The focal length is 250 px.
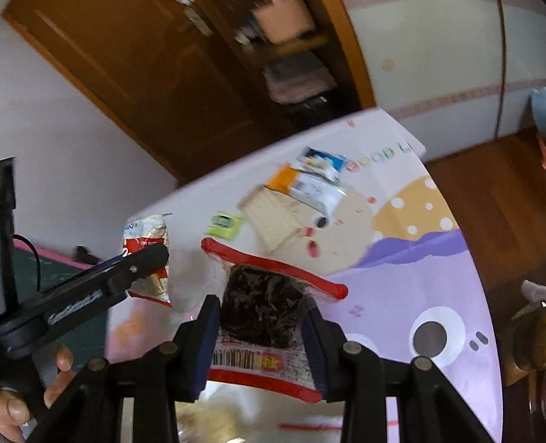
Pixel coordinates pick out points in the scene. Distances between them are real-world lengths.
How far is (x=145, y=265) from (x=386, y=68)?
86.6cm

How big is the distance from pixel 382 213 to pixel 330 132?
0.191m

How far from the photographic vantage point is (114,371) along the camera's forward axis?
0.060 m

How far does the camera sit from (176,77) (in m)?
1.128

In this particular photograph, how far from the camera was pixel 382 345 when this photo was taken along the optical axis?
8.55 inches

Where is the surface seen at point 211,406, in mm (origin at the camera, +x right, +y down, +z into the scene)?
(-71, 220, 226)

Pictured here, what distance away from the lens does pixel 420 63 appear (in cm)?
60.8

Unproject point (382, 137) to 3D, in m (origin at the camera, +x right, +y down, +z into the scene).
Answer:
(0.178, -0.138, 0.357)

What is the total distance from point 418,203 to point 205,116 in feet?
4.568

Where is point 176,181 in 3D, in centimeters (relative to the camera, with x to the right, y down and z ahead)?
(-70.9, -30.3, 170.3)

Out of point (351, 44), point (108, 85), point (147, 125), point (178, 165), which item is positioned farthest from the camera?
point (178, 165)

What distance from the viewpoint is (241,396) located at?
23.6cm

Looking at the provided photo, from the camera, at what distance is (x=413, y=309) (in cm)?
22.1

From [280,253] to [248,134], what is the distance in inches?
53.32

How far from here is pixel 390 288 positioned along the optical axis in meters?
0.246

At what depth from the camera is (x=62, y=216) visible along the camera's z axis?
0.795 metres

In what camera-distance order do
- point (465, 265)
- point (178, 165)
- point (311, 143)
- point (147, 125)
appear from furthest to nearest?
1. point (178, 165)
2. point (147, 125)
3. point (311, 143)
4. point (465, 265)

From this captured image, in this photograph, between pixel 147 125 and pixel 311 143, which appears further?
pixel 147 125

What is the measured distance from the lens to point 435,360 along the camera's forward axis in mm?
181

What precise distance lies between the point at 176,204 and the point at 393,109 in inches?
31.86

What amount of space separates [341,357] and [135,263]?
0.406 feet

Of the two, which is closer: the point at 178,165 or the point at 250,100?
the point at 250,100

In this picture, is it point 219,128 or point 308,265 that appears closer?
point 308,265
